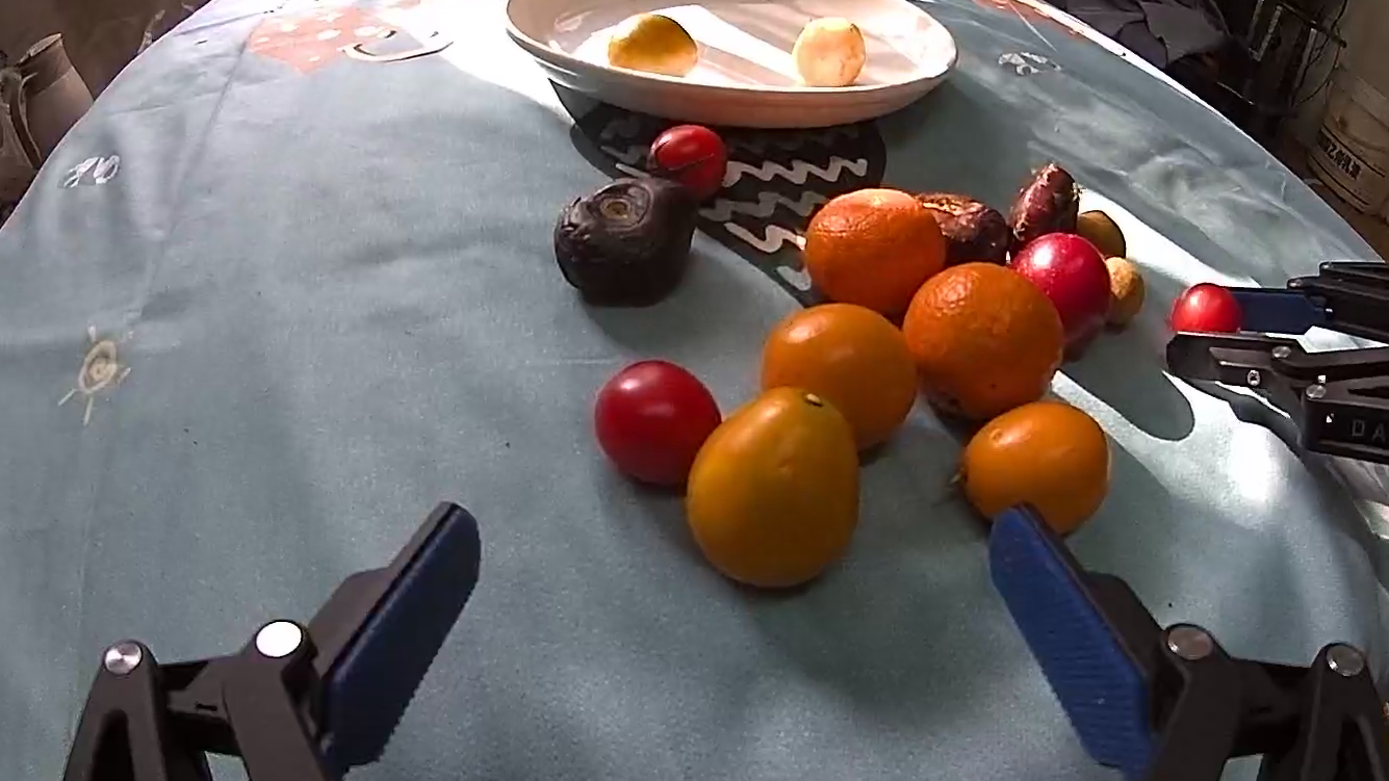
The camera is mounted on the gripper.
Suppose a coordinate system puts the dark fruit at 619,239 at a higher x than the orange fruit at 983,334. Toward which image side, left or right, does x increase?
Left
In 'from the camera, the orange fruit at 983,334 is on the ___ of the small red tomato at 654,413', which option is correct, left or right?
Right
